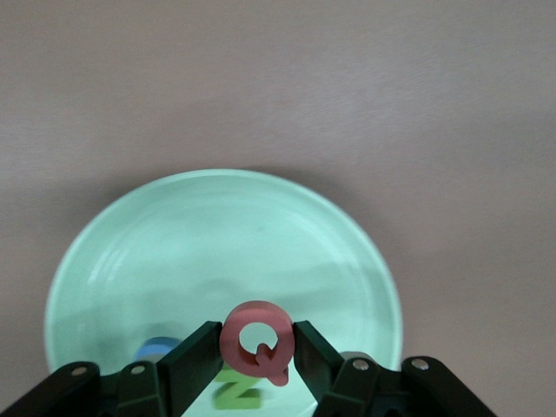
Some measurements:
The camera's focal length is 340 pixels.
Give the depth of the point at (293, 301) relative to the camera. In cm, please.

About 20.6 cm from the camera.

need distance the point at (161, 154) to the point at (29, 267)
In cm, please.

It's about 10.9 cm.

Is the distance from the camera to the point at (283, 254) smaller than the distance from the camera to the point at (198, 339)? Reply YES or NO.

NO

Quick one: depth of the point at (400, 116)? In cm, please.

Roughly 19.4 cm.

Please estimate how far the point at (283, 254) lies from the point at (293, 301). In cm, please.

3.1 cm

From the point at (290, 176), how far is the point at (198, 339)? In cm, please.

Estimated: 10.4 cm.

